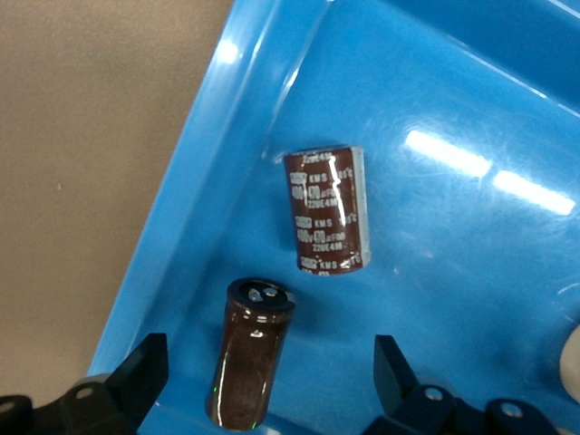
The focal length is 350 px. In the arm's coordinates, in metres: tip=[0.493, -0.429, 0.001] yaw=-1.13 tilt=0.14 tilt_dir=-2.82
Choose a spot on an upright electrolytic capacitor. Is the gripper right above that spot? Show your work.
Upright electrolytic capacitor: at (251, 362)
Going straight down, the gripper lands at: (270, 354)
Error right in the picture: about -0.006 m
Error up in the picture: about 0.011 m (measured parallel to the ground, though from here the point appears below the landing spot)
Picture right, in the arm's axes = (cos(yaw), sin(yaw)) = (cos(-1.13), sin(-1.13)) = (0.427, -0.904)
Picture up, in the arm's axes = (-sin(yaw), cos(yaw)) = (0.904, 0.427)
Move = error right * picture right + error up * picture up = -0.006 * (0.427, -0.904) + 0.011 * (0.904, 0.427) = (0.007, 0.010) m
Goal = tip + move = (0.493, -0.429) + (0.007, 0.010) = (0.500, -0.419) m
Length of the move = sqrt(0.007^2 + 0.010^2) = 0.012 m
Lined up (within 0.02 m)? 0.012 < 0.02, so yes
